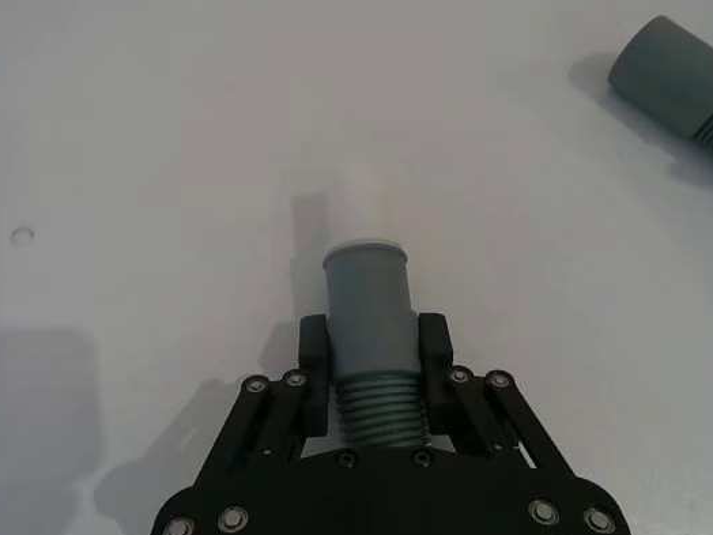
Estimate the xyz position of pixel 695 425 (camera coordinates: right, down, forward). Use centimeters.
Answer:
(10.8, 5.0, 16.8)

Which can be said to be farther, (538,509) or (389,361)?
(389,361)

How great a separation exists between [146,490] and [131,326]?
0.054 m

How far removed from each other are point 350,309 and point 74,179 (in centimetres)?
12.6

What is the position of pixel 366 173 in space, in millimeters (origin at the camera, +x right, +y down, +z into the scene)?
(4, -37, 210)

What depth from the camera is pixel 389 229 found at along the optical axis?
20.2 centimetres

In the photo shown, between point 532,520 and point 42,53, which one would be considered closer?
point 532,520

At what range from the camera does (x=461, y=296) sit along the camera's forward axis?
0.189 meters

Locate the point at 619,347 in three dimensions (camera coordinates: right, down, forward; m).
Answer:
(0.089, 0.027, 0.180)

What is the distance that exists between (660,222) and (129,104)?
21.8cm

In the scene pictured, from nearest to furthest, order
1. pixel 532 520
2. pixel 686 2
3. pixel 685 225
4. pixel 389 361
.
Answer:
pixel 532 520 < pixel 389 361 < pixel 685 225 < pixel 686 2

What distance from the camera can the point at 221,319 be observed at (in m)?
0.185

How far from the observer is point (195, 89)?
231 mm

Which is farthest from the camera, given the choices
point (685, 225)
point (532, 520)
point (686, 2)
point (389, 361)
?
point (686, 2)

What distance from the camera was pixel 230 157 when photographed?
0.712ft

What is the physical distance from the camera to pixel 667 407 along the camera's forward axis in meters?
0.171

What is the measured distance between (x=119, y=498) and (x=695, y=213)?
222 mm

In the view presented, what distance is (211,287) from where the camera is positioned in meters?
0.191

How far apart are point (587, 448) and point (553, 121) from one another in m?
0.131

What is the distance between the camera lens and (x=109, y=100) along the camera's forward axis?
0.225 m

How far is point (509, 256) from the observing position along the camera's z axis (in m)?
0.196

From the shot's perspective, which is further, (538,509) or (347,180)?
(347,180)

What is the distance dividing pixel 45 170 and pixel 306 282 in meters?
0.113
